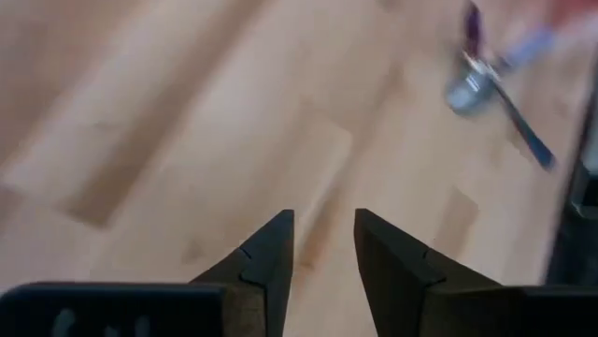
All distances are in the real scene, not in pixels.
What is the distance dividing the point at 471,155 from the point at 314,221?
0.149 meters

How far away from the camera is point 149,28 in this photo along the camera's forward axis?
14.7 centimetres

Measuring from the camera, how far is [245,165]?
163 mm

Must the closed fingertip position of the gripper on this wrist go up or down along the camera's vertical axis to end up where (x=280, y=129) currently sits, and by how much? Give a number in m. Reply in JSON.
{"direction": "up", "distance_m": 0.043}

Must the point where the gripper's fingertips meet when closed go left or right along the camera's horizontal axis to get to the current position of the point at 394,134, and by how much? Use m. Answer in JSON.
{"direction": "right", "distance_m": 0.054}

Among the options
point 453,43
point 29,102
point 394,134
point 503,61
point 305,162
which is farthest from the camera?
point 503,61

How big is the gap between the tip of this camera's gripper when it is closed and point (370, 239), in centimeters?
2.4

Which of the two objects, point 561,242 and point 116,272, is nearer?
point 116,272

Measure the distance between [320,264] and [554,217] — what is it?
25.4 centimetres

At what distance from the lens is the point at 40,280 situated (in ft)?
0.402

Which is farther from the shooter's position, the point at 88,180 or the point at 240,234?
the point at 240,234

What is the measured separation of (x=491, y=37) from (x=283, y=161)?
0.749 feet

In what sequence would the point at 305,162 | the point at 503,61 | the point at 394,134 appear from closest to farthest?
the point at 305,162 < the point at 394,134 < the point at 503,61

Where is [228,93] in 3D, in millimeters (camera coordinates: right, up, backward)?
(-39, 42, -162)

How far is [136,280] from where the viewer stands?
13.7 cm

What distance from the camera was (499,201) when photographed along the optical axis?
0.252 m

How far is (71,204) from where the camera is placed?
129 mm

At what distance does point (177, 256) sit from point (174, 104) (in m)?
0.075

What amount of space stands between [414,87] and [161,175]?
7.03 inches

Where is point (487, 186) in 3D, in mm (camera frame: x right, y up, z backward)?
(153, -13, -247)

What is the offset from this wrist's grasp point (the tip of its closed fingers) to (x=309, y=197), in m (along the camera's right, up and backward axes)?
(-0.005, 0.004, -0.068)

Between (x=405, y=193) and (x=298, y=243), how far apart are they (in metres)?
0.086

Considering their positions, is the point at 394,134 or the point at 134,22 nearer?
the point at 134,22

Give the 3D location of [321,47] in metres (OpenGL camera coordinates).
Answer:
(0.013, 0.077, -0.189)

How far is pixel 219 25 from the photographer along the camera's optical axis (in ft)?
0.532

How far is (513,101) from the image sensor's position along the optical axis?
0.272m

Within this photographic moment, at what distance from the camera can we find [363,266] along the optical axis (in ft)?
0.308
